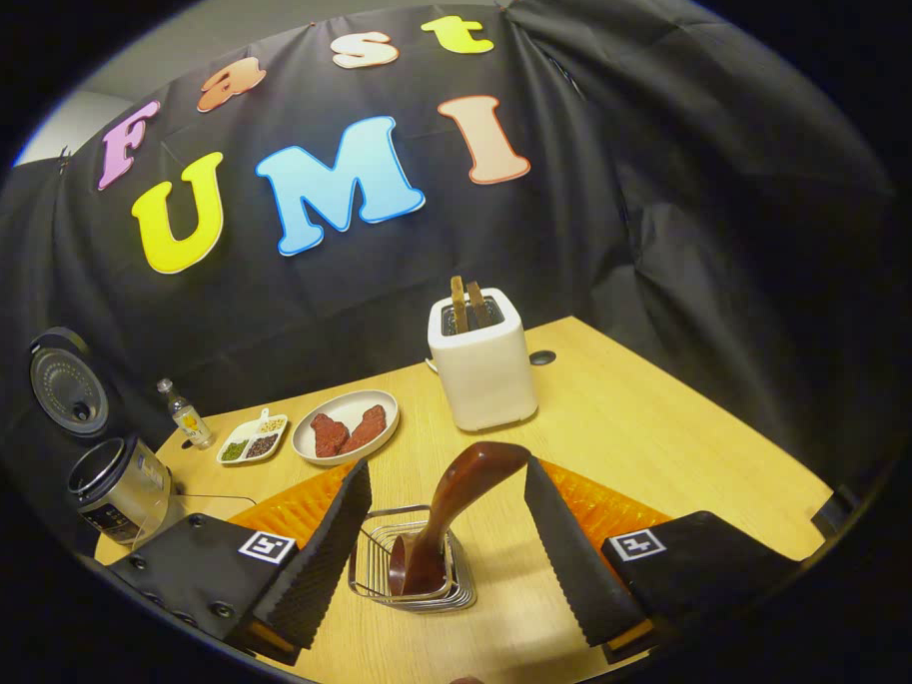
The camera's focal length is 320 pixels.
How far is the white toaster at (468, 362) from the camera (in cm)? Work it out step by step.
Real span ≈ 11.3 cm
Endpoints: (437, 371), (526, 348)
Apparent span = √((526 - 437)² + (371 - 348)²) = 92 px
Depth = focal length × real span / apparent span = 320 × 11.3 / 92 = 39.3 cm
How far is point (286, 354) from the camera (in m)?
0.750
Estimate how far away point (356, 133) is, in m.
0.609
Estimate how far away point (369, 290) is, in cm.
73.9
